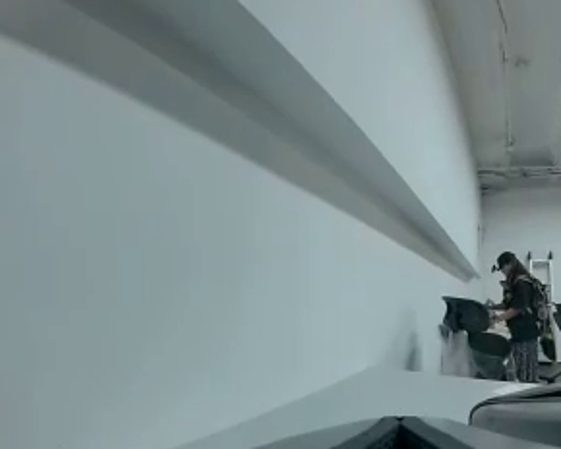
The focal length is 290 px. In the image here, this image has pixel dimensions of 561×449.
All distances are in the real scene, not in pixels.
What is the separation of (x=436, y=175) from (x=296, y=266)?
41.16 inches

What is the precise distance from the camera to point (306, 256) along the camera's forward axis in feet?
2.654

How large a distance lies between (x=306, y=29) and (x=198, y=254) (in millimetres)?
499

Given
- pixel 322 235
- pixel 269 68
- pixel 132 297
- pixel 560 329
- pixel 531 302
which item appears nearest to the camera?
pixel 132 297

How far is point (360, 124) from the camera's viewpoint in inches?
29.51

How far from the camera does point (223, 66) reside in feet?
2.090

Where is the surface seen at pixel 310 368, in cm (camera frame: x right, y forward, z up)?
(6.4, 75.5, -39.5)

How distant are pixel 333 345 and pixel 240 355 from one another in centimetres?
36.1

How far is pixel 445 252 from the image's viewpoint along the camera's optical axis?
198.2 cm

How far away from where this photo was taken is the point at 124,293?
468 millimetres

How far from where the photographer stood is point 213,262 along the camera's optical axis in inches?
23.59

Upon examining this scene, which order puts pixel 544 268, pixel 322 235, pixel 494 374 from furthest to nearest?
pixel 544 268 → pixel 494 374 → pixel 322 235

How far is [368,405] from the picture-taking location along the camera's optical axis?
0.631 metres

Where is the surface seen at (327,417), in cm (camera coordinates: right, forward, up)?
(8.1, 58.2, -43.9)

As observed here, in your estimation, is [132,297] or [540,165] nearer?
[132,297]

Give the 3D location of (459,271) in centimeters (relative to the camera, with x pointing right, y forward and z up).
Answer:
(177.2, 252.7, -44.5)

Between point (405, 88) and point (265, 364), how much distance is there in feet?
3.582

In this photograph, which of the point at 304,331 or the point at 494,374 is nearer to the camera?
the point at 304,331

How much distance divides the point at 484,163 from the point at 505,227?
3.309 feet

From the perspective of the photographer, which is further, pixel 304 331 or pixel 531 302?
pixel 531 302

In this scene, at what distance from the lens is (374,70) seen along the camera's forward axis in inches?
33.16

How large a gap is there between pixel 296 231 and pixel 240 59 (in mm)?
421

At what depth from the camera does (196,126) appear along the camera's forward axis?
1.970 feet
